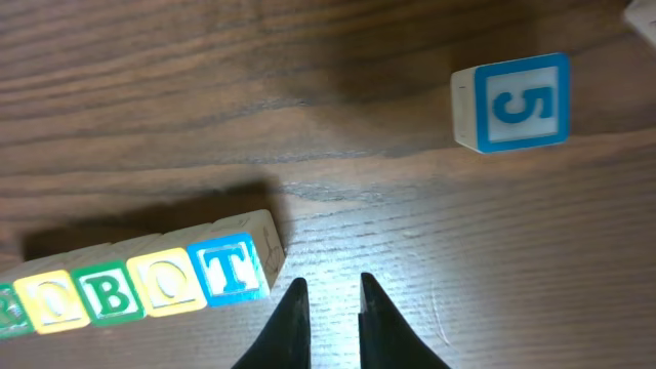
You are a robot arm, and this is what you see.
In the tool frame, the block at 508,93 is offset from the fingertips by 6.2 centimetres right, 5.2 centimetres up and 4.2 centimetres forward.
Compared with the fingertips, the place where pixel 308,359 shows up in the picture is lower.
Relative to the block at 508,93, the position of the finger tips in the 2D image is lower.
